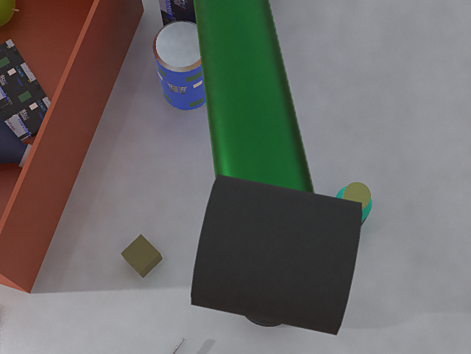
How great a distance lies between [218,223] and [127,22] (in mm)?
735

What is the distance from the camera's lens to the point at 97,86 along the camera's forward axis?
3.201 feet

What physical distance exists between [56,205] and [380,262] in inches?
15.59

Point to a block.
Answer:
[142, 256]

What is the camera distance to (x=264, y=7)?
45.7 centimetres

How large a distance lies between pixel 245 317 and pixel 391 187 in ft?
0.795

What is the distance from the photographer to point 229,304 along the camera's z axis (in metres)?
0.337

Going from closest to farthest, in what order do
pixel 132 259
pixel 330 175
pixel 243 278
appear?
pixel 243 278, pixel 132 259, pixel 330 175

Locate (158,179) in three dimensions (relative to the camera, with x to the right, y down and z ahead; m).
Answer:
(-0.096, 0.003, 1.003)

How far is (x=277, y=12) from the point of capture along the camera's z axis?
1074mm

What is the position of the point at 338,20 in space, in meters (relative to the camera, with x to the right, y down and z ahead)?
(0.138, -0.209, 1.070)

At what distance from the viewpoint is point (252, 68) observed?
0.408 m

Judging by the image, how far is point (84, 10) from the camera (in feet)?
3.520

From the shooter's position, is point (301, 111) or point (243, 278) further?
point (301, 111)

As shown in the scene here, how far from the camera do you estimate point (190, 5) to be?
941 mm

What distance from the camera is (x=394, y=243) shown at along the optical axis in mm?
976

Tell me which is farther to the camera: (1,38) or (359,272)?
(1,38)

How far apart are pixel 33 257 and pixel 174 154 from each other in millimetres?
215
